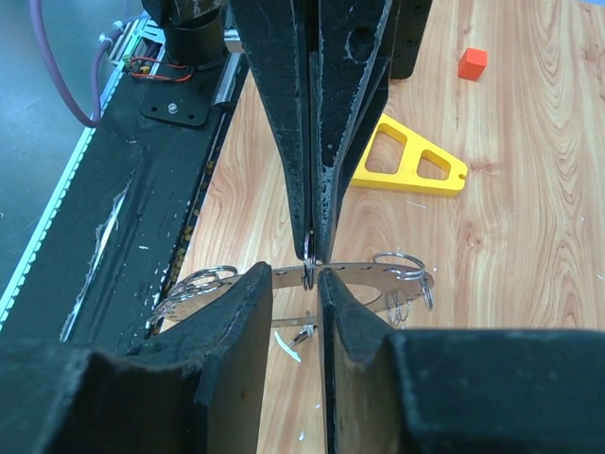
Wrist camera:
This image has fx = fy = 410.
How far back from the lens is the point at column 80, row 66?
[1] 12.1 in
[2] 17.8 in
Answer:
2
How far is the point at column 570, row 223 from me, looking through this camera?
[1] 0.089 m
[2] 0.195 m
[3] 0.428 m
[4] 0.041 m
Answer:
3
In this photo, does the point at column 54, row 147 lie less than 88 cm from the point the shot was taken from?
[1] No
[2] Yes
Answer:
2
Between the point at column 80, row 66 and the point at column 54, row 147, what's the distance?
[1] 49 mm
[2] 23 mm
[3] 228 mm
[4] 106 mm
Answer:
4
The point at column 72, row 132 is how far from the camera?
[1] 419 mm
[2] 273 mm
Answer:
1
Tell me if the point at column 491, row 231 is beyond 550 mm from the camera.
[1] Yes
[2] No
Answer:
2
